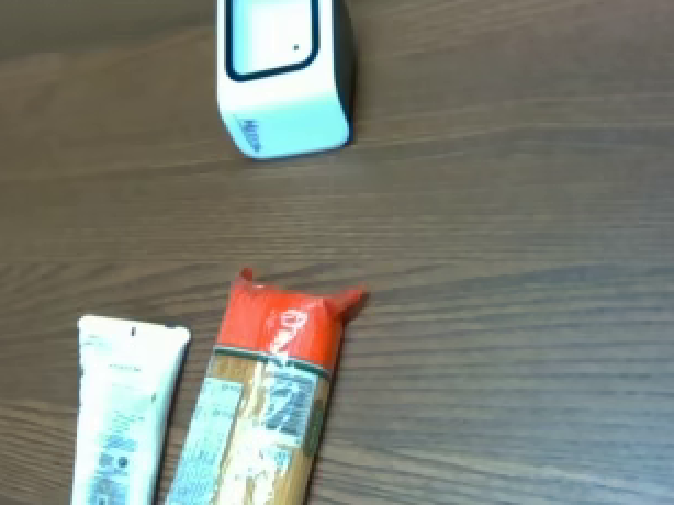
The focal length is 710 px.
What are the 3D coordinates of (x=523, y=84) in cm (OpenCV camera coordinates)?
(12.4, -11.3, 51.1)

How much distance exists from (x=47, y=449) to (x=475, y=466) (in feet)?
0.99

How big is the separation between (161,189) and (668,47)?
0.37 meters

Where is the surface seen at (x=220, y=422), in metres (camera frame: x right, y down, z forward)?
(-0.069, 0.100, 0.410)

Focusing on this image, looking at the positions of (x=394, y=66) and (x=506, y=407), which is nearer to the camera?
(x=506, y=407)

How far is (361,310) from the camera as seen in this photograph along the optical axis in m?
0.46

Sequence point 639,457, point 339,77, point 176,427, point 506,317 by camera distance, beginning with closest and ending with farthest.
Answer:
point 639,457 → point 506,317 → point 176,427 → point 339,77

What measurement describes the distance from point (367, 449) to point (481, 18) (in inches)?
12.96

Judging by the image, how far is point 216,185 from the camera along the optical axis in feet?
1.84

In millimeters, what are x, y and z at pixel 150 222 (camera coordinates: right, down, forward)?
(-151, -24, 564)

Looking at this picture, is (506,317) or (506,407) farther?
(506,317)

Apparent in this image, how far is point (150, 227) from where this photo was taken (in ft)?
1.84

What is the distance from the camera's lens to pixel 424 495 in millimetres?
392

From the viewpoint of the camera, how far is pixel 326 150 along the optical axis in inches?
21.24

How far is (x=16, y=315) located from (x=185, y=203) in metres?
0.17

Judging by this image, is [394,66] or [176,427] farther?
[394,66]

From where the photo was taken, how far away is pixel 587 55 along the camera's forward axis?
506mm

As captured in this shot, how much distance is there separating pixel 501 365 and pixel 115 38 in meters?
0.51

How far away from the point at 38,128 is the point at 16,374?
10.46 inches

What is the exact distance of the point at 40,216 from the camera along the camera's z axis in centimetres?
61.4

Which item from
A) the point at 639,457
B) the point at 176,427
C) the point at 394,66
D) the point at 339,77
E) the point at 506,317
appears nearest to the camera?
the point at 639,457

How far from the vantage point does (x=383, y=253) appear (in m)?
0.48

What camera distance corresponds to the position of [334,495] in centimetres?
40.7
